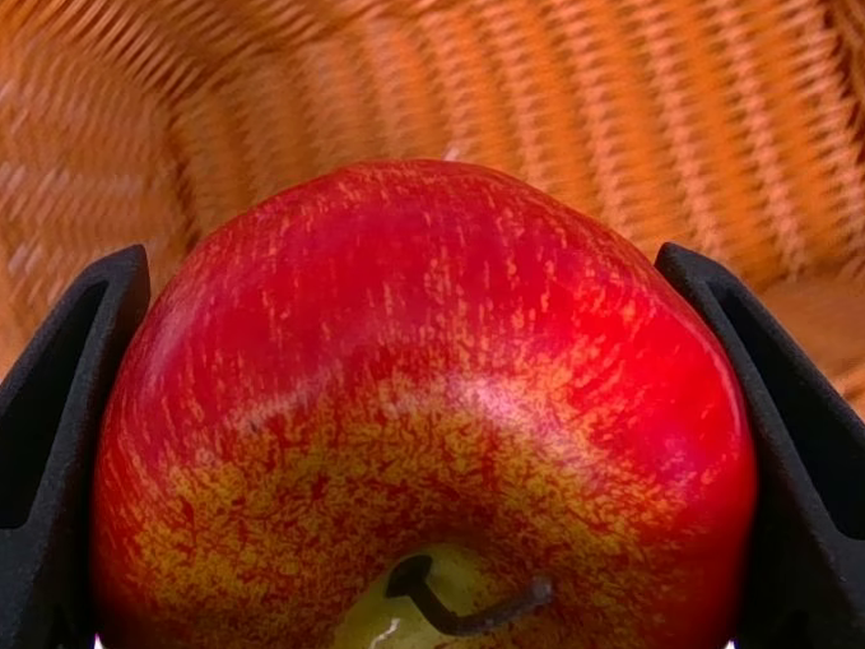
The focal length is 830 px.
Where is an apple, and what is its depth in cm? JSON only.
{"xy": [423, 474], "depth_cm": 7.3}
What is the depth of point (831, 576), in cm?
7.0
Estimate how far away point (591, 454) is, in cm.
7.3
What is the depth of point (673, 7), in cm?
26.9
